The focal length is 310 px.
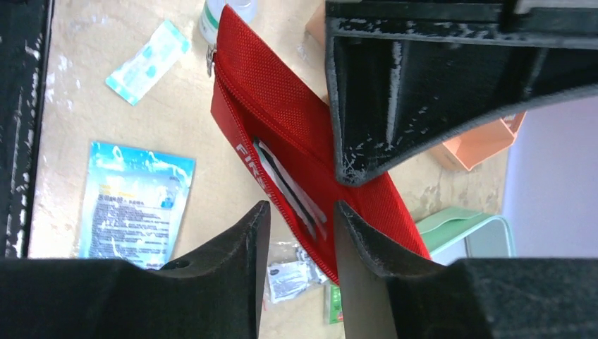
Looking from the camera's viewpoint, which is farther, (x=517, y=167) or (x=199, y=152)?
(x=517, y=167)

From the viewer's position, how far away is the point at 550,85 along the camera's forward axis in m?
0.086

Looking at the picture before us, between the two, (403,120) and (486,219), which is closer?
(403,120)

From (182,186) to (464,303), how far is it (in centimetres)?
32.3

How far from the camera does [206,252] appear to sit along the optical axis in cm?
8.4

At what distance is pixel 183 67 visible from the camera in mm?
323

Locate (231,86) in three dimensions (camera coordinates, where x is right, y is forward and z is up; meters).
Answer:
(-0.034, 0.143, 0.041)

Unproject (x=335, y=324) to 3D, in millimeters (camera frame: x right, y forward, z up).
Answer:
(43, 427, -210)

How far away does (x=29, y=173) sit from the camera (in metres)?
0.271

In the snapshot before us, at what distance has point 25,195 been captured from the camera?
0.271 m

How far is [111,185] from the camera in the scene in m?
0.294

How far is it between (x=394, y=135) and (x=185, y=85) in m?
0.271

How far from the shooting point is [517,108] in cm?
9.3

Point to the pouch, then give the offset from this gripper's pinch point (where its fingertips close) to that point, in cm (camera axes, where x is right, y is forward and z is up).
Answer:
(296, 134), offset (-0.2, -0.3, 3.4)

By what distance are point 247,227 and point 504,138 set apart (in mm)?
467

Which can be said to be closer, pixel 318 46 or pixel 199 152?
pixel 199 152

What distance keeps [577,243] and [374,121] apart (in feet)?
1.896

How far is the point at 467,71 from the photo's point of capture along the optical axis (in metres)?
0.099
